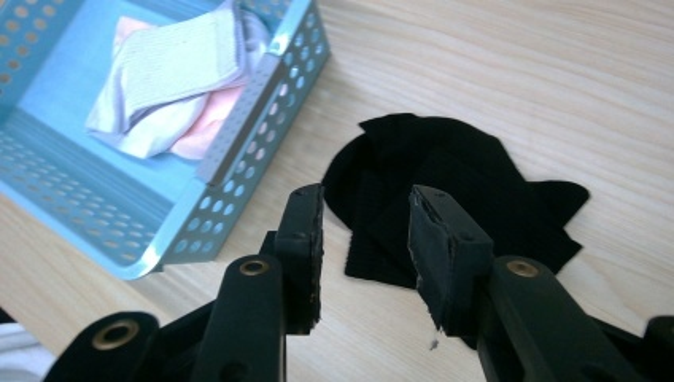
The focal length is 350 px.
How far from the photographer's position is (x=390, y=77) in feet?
0.865

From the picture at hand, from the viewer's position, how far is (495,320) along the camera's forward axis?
6.8 cm

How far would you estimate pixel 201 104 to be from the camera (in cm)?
27.1

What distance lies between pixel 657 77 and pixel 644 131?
1.51 inches

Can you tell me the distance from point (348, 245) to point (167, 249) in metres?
0.117

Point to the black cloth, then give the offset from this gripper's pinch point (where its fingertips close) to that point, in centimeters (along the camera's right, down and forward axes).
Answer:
(452, 182), offset (6.3, -1.2, 10.1)

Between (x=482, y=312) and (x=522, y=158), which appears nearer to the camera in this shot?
(x=482, y=312)

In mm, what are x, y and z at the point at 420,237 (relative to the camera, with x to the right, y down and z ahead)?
(23, 13, 95)

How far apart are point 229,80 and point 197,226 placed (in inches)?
4.51

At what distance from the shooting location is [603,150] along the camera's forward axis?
0.731 ft

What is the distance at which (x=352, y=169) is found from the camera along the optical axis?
236 millimetres

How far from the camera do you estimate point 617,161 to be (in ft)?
0.722

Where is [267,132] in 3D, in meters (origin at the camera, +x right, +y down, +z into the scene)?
(-0.048, -0.040, 0.243)

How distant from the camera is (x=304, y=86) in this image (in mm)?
262

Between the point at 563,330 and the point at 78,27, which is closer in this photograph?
the point at 563,330

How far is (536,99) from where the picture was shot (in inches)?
9.36

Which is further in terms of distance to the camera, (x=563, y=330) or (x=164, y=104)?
(x=164, y=104)

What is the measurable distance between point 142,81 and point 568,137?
31.9 cm
